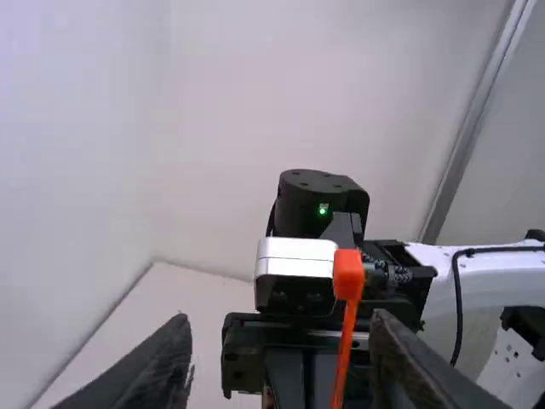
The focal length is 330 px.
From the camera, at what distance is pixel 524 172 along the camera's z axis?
0.87 meters

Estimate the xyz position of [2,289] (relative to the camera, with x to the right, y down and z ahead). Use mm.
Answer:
(-414, 121, 491)

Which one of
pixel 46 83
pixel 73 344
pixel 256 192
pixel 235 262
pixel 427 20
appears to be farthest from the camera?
pixel 235 262

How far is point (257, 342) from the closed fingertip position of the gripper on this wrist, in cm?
10.6

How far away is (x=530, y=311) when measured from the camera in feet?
1.27

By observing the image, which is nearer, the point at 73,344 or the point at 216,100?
the point at 73,344

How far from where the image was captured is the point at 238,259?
105.4 cm

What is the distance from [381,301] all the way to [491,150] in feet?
2.58

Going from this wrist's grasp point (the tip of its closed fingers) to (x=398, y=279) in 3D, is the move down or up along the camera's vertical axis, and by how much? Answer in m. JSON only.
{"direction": "down", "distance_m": 0.025}

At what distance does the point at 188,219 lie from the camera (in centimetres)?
101.5

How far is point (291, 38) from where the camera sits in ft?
2.68

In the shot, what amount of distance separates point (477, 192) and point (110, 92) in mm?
932

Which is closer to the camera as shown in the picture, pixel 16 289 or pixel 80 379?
pixel 16 289

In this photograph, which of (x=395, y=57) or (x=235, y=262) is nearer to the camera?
(x=395, y=57)

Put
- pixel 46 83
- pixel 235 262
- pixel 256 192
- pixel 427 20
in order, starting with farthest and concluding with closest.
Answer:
pixel 235 262 > pixel 256 192 > pixel 427 20 > pixel 46 83

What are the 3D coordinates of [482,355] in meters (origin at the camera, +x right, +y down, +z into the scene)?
(0.648, 0.473, 1.053)

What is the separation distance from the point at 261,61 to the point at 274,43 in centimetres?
5.4

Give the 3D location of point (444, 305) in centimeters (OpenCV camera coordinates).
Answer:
(15.3, 9.1, 30.9)

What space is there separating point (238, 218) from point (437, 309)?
0.75 meters

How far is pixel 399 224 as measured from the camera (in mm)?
963

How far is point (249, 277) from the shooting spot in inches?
42.19

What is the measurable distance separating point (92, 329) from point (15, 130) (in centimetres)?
49.8

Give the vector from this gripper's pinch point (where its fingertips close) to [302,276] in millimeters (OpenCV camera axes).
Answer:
(10, -2, 62)

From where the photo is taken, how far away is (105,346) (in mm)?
728

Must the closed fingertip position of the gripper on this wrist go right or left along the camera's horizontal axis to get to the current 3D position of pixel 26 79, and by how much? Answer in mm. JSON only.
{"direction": "left", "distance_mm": 360}

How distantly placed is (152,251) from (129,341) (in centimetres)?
34.3

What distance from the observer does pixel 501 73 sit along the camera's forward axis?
2.528 ft
